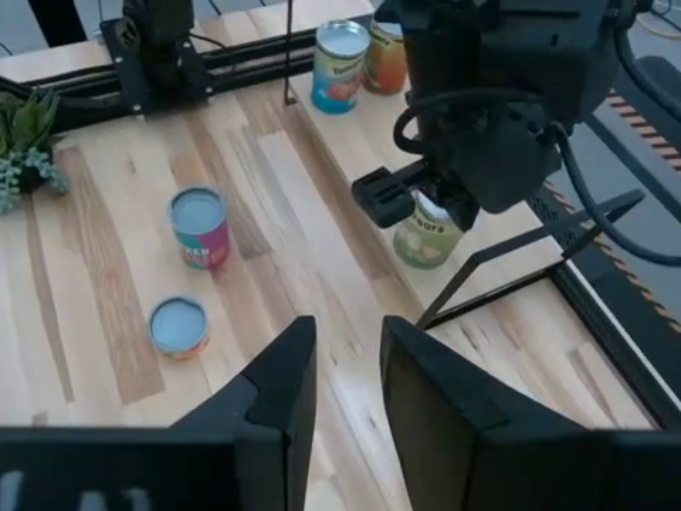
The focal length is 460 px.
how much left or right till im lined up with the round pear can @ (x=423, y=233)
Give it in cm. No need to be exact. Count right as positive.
11

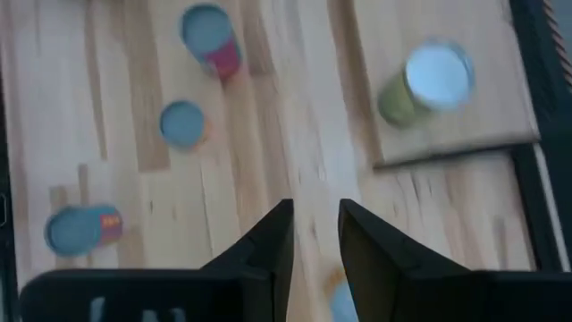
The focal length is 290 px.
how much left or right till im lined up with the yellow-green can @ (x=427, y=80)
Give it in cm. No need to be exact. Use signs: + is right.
12

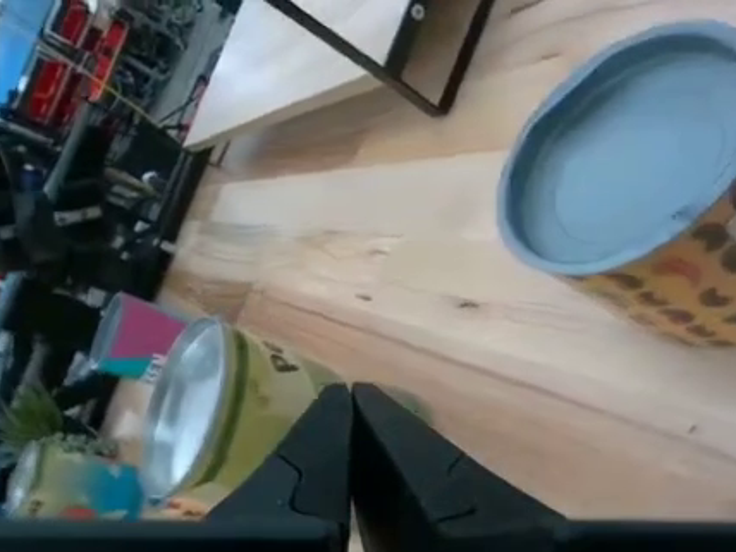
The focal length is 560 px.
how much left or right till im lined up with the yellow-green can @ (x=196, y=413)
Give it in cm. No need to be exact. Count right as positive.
-5

